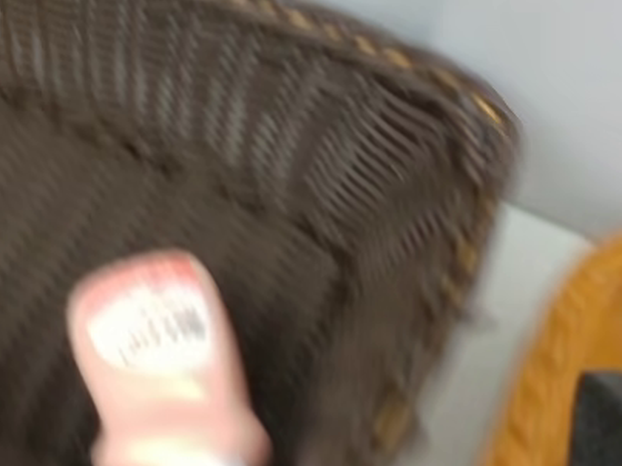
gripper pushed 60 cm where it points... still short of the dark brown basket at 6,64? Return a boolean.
false
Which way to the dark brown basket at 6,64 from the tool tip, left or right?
left
